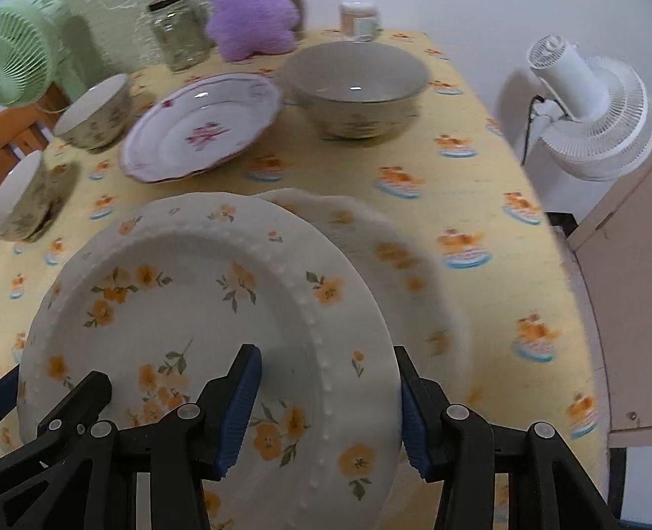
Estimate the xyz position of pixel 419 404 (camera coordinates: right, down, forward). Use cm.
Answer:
(2.8, 4.1, 8.0)

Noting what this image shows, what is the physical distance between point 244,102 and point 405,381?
32.1 centimetres

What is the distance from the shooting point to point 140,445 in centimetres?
5.9

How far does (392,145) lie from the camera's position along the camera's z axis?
10.39 inches

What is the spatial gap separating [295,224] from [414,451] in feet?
0.318

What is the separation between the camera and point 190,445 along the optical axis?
0.062 m

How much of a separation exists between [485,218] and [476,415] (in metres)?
0.193

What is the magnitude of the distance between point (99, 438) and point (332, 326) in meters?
0.084

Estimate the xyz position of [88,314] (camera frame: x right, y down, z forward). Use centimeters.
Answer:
(-13.2, 2.6, 13.1)

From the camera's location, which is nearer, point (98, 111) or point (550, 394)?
point (550, 394)

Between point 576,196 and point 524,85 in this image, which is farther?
point 576,196

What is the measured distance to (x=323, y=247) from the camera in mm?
120

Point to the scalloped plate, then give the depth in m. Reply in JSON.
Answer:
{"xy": [404, 273], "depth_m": 0.176}

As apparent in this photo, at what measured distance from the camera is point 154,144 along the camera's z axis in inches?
10.94

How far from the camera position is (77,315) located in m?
0.127

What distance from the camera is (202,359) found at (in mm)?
131

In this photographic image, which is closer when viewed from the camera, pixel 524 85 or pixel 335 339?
pixel 335 339

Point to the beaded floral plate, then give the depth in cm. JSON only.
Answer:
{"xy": [205, 333], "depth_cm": 13.5}

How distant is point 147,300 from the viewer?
141mm
